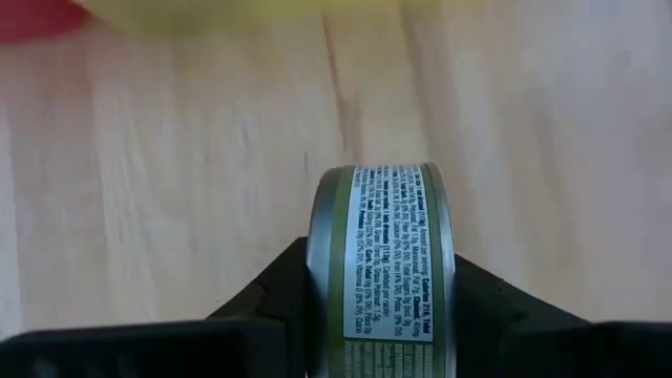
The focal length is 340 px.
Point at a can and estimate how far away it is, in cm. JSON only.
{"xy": [381, 257], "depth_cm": 7.6}
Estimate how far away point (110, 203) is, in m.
0.188
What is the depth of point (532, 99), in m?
0.201
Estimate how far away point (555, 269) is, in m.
0.190
